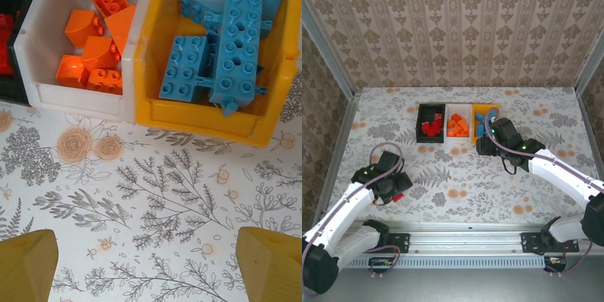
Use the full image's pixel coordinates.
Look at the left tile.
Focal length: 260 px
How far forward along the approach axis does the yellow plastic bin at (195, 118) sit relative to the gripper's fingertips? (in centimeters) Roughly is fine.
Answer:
The approach-axis offset between the TCP and the yellow plastic bin at (195, 118) is 15 centimeters.
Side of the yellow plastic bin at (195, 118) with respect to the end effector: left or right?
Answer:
With respect to the fingers, the yellow plastic bin at (195, 118) is located on the right.
